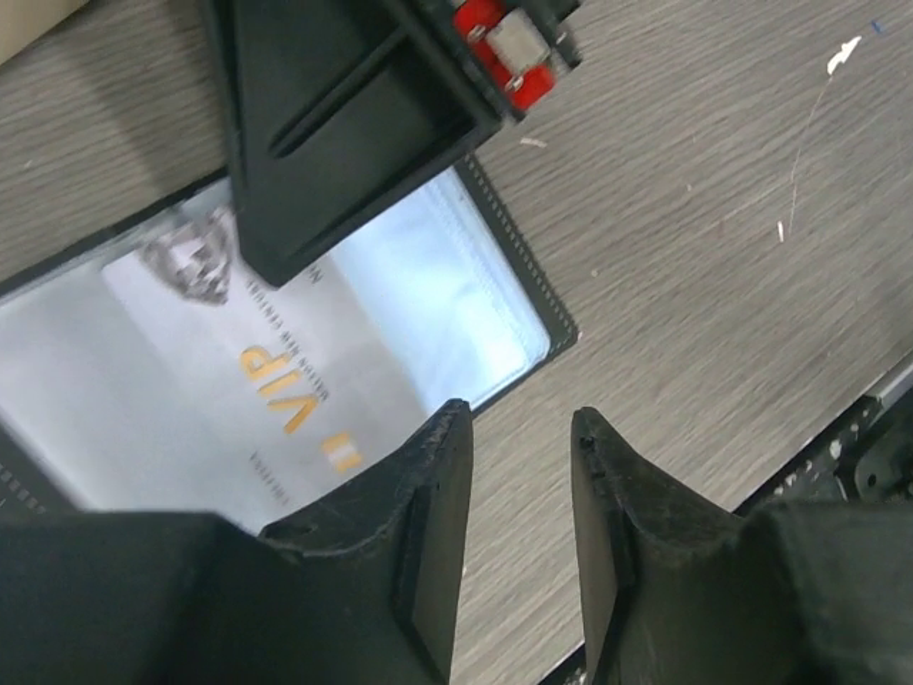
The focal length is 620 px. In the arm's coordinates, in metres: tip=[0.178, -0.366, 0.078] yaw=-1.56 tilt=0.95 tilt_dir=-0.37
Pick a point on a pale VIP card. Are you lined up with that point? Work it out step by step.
Pale VIP card: at (287, 374)
Going straight down, the gripper lands at: (442, 400)
Offset right in the picture ≈ -0.047 m
Offset up in the picture ≈ 0.010 m
Picture right, in the arm's axes = (cos(yaw), sin(yaw)) = (cos(-1.56), sin(-1.56)) = (0.011, -1.000)
Picture up, in the arm's axes = (-sin(yaw), cos(yaw)) = (1.000, 0.011)
Move = offset right × picture right + offset up × picture up = -0.047 × (0.011, -1.000) + 0.010 × (1.000, 0.011) = (0.009, 0.047) m
Goal = tip + move = (0.178, -0.366) + (0.009, 0.047) = (0.187, -0.319) m
Distance to move = √(0.009² + 0.047²) = 0.048 m
Lined up (within 0.02 m)? 0.048 ≥ 0.02, so no
